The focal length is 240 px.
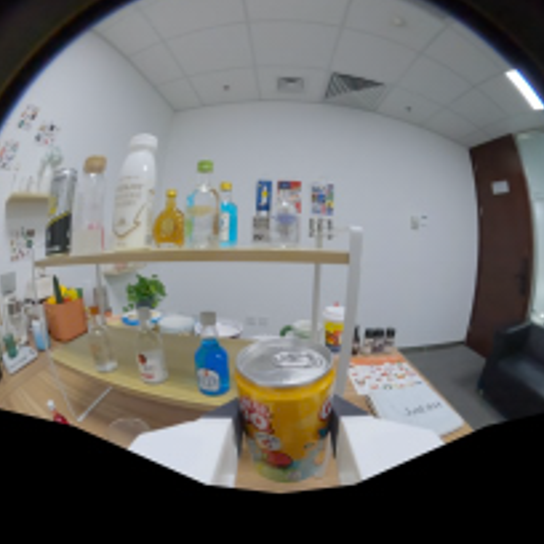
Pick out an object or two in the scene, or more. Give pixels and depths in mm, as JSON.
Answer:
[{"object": "orange can", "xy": [284, 414], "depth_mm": 86}, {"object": "wooden counter", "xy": [169, 414], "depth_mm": 374}, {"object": "blue-labelled bottle", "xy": [212, 358], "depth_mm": 237}]

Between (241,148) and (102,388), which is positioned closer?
(102,388)

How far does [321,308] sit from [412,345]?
116.9 cm

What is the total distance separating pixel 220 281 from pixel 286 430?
2052mm

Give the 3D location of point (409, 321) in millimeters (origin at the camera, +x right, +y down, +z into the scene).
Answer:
(1430, 502, 2092)

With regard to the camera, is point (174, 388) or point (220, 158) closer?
point (174, 388)

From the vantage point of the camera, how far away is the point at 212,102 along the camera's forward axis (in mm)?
1865

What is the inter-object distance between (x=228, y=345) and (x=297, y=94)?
231.8 centimetres

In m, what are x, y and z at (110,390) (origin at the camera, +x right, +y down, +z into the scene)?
(-0.396, 0.279, 0.404)

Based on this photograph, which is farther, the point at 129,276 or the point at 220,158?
the point at 220,158

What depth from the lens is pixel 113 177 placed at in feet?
4.13

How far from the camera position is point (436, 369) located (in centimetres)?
170.5

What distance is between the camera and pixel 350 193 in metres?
1.97

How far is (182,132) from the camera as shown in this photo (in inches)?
76.56

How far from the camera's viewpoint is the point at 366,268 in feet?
6.69

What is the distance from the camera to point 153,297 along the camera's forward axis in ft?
4.58

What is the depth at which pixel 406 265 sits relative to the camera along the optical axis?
6.650ft

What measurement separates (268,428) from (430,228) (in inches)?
100.61
